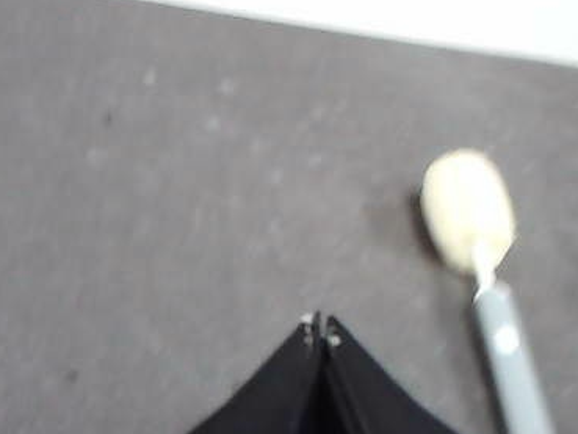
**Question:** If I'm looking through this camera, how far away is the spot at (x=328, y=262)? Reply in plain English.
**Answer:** In camera coordinates, the spot at (x=328, y=262) has a depth of 42.9 cm.

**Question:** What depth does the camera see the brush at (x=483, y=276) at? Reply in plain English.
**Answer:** The range from the camera to the brush at (x=483, y=276) is 41.5 cm.

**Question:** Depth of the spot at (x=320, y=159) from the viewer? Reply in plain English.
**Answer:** The spot at (x=320, y=159) sits 53.4 cm from the camera.

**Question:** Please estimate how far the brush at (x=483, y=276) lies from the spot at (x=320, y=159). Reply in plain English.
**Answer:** Between the brush at (x=483, y=276) and the spot at (x=320, y=159), the distance is 16.9 cm.

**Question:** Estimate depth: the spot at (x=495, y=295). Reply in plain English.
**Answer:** The camera is separated from the spot at (x=495, y=295) by 39.8 cm.

